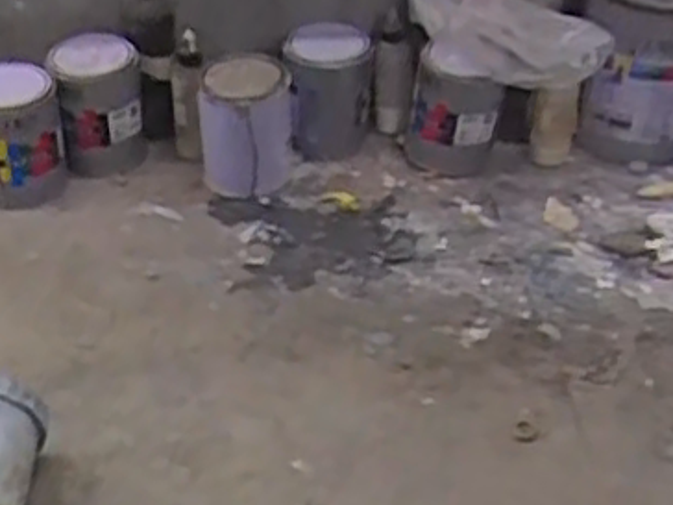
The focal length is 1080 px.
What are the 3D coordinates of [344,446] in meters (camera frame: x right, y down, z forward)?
(0.007, 0.170, 0.949)

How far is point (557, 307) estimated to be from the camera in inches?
43.59

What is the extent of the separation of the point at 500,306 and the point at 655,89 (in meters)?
0.362

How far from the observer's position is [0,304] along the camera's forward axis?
38.34 inches

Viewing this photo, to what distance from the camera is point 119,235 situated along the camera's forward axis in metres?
1.169

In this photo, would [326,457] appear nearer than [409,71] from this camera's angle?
Yes

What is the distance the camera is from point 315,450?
94.3 centimetres

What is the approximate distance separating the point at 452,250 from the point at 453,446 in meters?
0.296

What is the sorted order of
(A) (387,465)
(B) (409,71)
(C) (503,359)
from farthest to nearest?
(B) (409,71) > (C) (503,359) > (A) (387,465)

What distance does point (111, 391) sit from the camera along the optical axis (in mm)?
939

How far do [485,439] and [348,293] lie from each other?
0.753 ft

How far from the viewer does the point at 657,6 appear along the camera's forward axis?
1228mm

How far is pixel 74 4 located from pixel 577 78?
0.586m

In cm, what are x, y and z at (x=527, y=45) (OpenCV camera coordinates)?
(21.0, -22.7, 120.0)

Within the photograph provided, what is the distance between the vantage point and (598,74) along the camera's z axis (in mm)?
1241

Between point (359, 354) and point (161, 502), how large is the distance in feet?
0.800

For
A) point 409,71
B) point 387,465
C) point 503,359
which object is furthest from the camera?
point 409,71

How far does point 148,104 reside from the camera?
129.7cm

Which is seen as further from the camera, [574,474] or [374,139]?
[374,139]

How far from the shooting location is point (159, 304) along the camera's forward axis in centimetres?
107.5

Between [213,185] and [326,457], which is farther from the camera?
[213,185]

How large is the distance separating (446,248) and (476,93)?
184 mm

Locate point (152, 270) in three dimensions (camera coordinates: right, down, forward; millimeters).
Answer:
(-194, 19, 1131)
